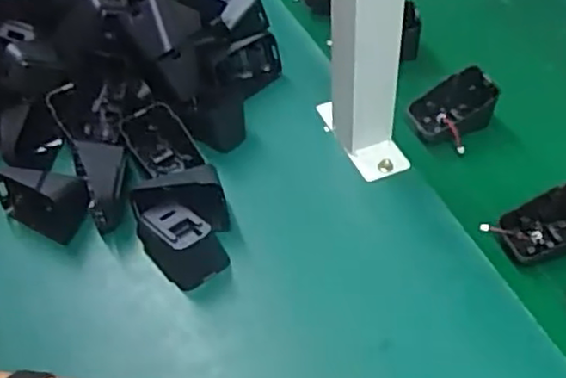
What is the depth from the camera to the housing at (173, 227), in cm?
50.1
